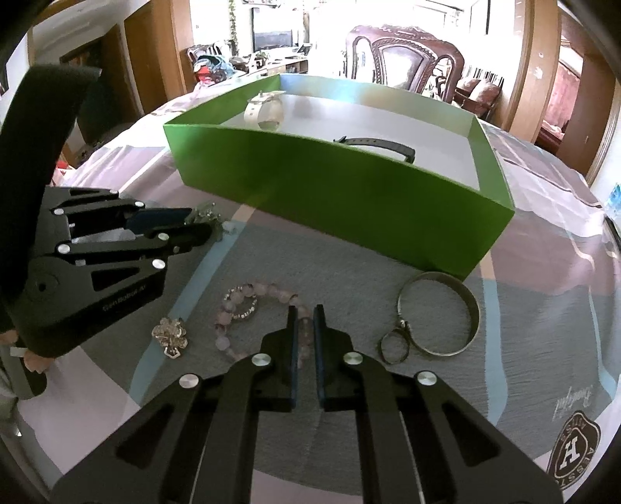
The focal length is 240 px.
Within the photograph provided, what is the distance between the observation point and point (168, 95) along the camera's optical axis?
2367 mm

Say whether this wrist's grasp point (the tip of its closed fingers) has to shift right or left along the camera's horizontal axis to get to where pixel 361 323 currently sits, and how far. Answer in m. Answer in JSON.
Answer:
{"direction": "right", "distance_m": 0.031}

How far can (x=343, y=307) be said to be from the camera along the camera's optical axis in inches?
5.66

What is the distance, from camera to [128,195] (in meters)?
0.21

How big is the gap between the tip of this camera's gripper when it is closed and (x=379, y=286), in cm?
5.3

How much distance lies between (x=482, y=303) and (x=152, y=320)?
0.770ft

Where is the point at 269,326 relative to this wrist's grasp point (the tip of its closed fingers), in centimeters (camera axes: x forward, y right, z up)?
(0.7, -2.3, -0.7)

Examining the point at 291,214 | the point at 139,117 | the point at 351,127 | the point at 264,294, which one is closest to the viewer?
the point at 264,294

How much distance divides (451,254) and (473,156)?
14.5 centimetres

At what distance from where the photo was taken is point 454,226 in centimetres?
11.8

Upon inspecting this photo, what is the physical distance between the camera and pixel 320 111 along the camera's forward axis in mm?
299

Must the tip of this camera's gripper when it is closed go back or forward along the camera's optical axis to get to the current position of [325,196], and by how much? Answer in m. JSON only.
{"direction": "forward", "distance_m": 0.022}

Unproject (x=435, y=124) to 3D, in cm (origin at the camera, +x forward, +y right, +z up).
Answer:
(23.6, 16.1, 16.0)

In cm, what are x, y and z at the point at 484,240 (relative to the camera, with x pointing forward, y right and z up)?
(11.2, 10.4, 0.7)

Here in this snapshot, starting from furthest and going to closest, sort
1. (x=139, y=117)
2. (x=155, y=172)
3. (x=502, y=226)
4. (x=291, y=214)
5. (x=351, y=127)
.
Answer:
1. (x=139, y=117)
2. (x=351, y=127)
3. (x=155, y=172)
4. (x=291, y=214)
5. (x=502, y=226)

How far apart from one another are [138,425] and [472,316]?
18.6 cm

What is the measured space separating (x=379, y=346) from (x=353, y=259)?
2.51 inches

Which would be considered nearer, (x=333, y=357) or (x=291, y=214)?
(x=333, y=357)

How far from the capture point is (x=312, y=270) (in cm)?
16.0

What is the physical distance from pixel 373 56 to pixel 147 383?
1039 mm

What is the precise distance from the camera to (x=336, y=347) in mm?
88

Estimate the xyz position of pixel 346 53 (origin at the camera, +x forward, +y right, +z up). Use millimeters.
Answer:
(674, 152, 769)

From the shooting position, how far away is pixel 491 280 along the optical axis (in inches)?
5.91

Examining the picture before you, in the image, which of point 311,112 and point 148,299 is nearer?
point 148,299

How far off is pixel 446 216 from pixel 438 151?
19.7cm

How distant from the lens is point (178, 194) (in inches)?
8.52

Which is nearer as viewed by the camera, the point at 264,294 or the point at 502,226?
the point at 502,226
